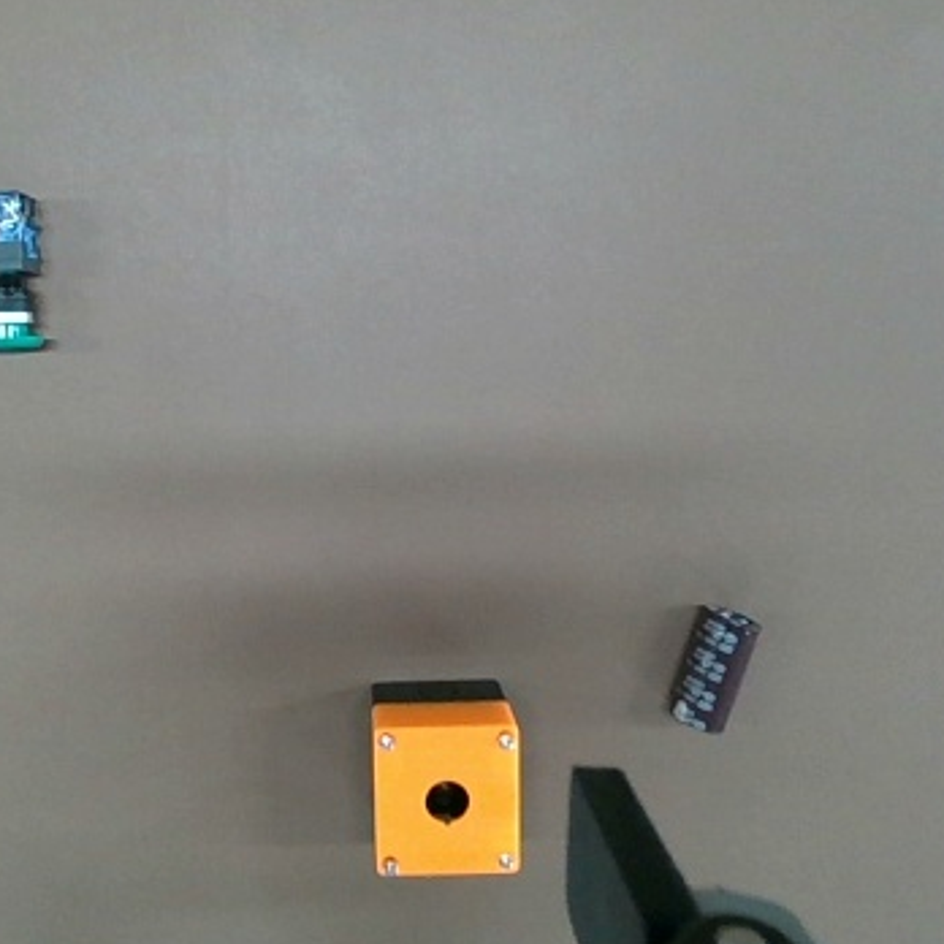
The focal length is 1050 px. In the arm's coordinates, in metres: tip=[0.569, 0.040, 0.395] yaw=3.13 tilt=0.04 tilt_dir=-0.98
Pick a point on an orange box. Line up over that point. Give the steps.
Orange box: at (443, 782)
Where the gripper would land: (329, 459)
Error right in the image ~ 0.056 m
Error up in the image ~ -0.157 m
Image right, in the arm's axes = (cos(yaw), sin(yaw)) = (cos(3.13), sin(3.13)) = (-1.000, 0.012)
Image up, in the arm's axes = (-sin(yaw), cos(yaw)) = (-0.012, -1.000)
Move = error right * image right + error up * image up = 0.056 * (-1.000, 0.012) + (-0.157) * (-0.012, -1.000) = (-0.054, 0.158) m
Goal = tip + move = (0.569, 0.040) + (-0.054, 0.158) = (0.515, 0.198) m
Distance to move = sqrt((-0.054)**2 + 0.158**2) = 0.167 m
Lined up already (within 0.02 m)? 0.167 >= 0.02, so no
